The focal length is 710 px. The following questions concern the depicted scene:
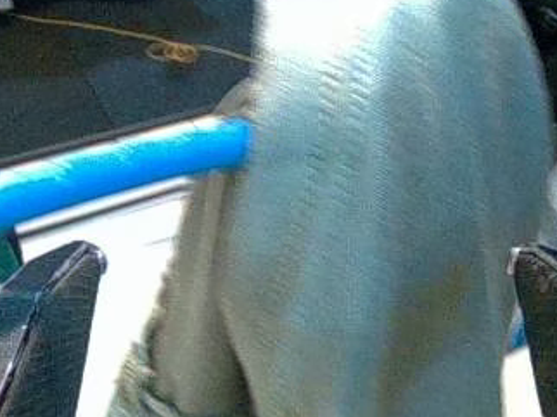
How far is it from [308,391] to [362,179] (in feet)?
0.12

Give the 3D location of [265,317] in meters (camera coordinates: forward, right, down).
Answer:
(0.118, -0.002, 0.018)

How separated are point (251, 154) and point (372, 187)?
20mm

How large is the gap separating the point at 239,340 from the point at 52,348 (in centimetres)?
4.7

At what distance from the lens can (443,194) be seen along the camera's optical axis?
0.355 ft

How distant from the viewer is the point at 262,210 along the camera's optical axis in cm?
10.9

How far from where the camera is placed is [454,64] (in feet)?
0.40

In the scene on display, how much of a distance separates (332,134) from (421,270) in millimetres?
25

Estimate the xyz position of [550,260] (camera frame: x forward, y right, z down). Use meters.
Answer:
(0.101, 0.039, 0.007)

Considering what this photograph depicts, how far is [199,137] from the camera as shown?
10.9 centimetres

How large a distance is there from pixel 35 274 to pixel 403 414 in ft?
0.21

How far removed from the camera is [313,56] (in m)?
0.11

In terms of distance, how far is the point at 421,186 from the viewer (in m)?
0.11

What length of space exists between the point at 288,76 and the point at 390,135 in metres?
0.02

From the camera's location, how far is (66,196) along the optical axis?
0.10 metres

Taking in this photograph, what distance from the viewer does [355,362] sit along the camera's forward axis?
4.26 inches

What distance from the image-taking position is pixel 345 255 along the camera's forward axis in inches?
4.06

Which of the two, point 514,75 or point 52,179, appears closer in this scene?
point 52,179

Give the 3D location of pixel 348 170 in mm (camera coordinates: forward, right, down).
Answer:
(106, 10, -6)
